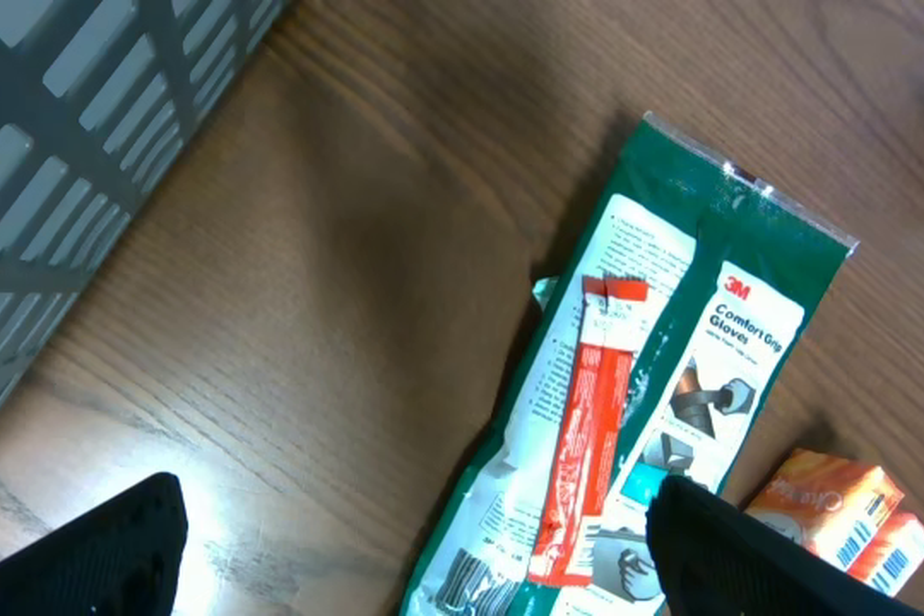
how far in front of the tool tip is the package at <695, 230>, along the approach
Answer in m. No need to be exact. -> 0.19 m.
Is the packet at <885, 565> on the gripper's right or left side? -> Right.
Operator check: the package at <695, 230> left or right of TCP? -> Right.
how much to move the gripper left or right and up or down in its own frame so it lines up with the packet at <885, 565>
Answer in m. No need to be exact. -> Right by 0.24 m, down by 0.17 m.
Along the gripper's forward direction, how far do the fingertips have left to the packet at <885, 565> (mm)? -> 126 mm.
